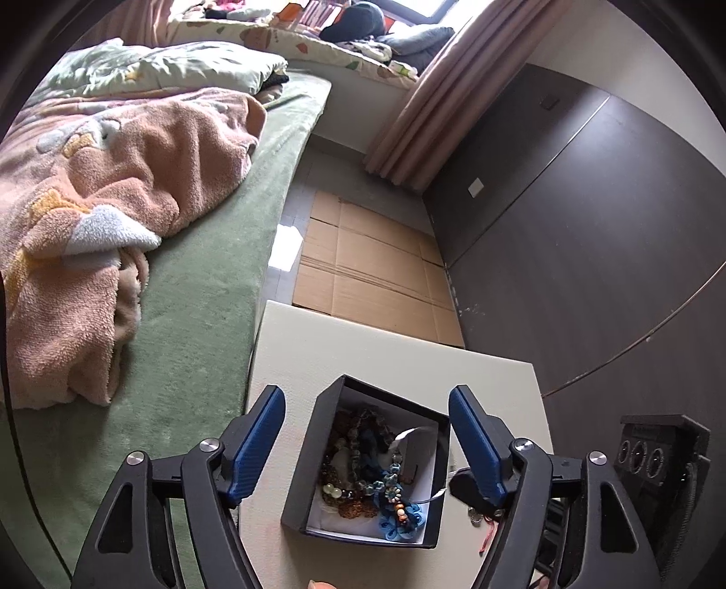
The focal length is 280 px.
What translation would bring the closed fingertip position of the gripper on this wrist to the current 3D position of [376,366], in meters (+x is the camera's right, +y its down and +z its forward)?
(0.012, 0.017, 0.150)

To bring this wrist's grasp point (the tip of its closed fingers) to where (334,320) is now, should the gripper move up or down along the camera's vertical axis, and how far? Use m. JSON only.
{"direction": "up", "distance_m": 0.030}

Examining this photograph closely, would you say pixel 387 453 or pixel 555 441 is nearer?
pixel 387 453

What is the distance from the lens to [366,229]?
118.0 cm

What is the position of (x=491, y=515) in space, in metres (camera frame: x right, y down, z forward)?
(0.074, 0.117, 0.120)

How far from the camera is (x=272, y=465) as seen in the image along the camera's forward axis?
0.598ft

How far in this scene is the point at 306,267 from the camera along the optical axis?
0.906m

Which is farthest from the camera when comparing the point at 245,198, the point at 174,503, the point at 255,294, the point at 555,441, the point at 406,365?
the point at 555,441

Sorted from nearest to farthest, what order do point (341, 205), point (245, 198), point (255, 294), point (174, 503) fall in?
point (174, 503), point (255, 294), point (245, 198), point (341, 205)

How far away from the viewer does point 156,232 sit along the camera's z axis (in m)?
0.205

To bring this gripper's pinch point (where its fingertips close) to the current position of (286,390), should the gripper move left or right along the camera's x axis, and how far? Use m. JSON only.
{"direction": "left", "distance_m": 0.066}

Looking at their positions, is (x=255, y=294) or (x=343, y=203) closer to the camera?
(x=255, y=294)

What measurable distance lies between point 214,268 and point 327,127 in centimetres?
146.6

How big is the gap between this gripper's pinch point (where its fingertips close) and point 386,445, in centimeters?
10.4

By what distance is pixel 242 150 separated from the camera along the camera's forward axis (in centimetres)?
30.2

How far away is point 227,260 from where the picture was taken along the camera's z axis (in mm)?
260

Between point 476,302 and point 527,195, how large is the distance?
0.488 metres

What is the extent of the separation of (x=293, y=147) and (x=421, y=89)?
100.8 cm

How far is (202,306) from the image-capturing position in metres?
0.222

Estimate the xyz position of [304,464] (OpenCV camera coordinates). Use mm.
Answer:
(-42, 104, 173)

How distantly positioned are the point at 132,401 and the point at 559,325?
929 mm

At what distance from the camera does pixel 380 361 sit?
28.6 cm

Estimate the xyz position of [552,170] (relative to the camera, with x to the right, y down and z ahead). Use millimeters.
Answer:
(703, -543, 768)

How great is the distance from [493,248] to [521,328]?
14.70 inches

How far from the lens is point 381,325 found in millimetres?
916

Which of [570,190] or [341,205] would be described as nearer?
[570,190]

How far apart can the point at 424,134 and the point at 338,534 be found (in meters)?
1.564
